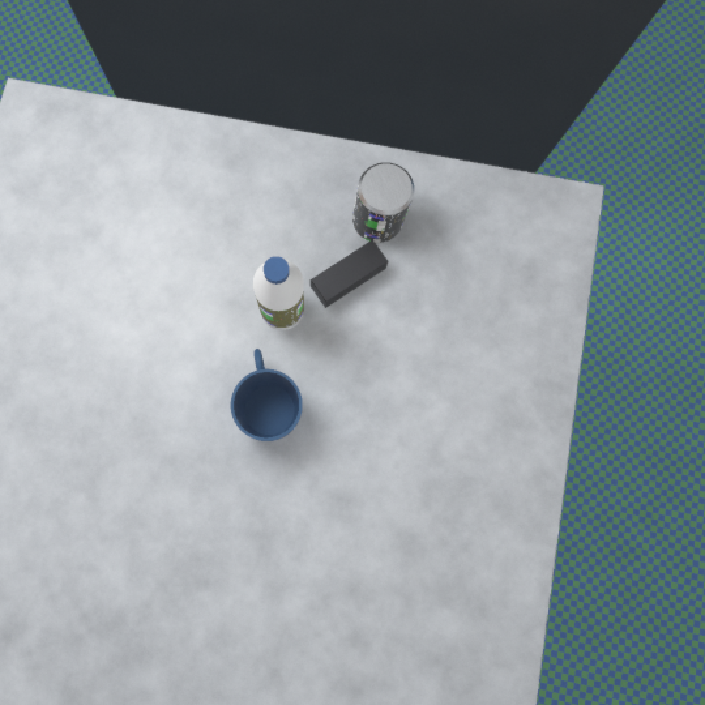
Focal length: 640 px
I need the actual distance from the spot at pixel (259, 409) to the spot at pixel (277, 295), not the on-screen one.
about 0.192 m
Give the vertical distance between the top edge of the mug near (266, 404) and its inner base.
about 0.071 m
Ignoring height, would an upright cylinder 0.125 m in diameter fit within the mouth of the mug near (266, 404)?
no
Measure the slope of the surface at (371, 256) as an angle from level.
about 0 degrees
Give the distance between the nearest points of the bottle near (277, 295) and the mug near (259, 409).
about 0.042 m
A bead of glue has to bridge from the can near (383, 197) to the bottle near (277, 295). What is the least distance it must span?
about 0.126 m
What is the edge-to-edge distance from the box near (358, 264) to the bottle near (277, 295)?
about 0.021 m
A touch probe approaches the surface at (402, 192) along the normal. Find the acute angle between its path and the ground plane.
about 89 degrees
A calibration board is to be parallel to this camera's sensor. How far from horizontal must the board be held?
about 11 degrees
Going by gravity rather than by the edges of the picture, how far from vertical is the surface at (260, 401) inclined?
about 90 degrees
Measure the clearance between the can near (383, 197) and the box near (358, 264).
about 0.007 m
